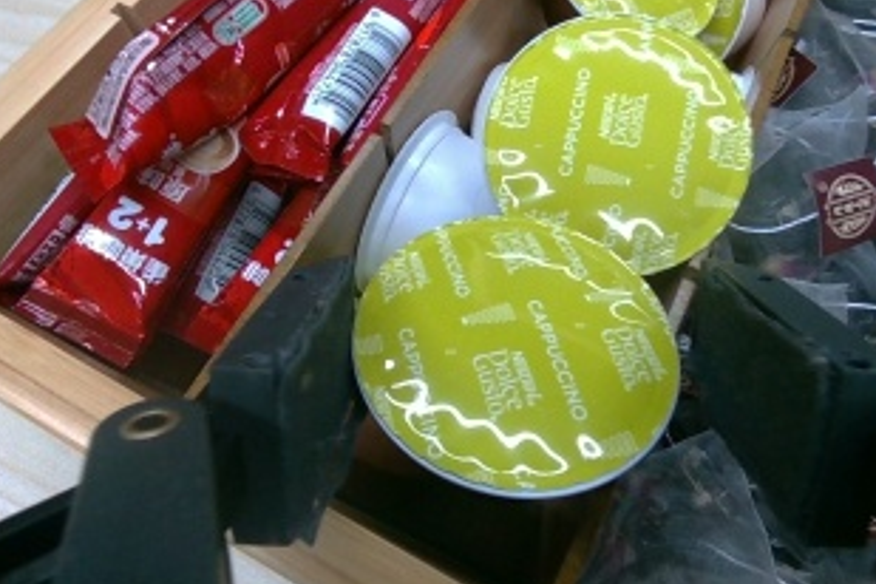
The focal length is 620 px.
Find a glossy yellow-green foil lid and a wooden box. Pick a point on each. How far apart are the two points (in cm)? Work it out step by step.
Glossy yellow-green foil lid: pixel (517, 355), depth ≈ 8.1 cm
Wooden box: pixel (401, 548), depth ≈ 9.9 cm
Gap across the image ≈ 3.8 cm
Depth gap = 9.9 − 8.1 = 1.8 cm
Distance = √(gap across the image² + depth gap²) = √(3.8² + 1.8²) = 4.2 cm
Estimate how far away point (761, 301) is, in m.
0.080
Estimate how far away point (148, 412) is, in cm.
6.5
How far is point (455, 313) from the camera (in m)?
0.086
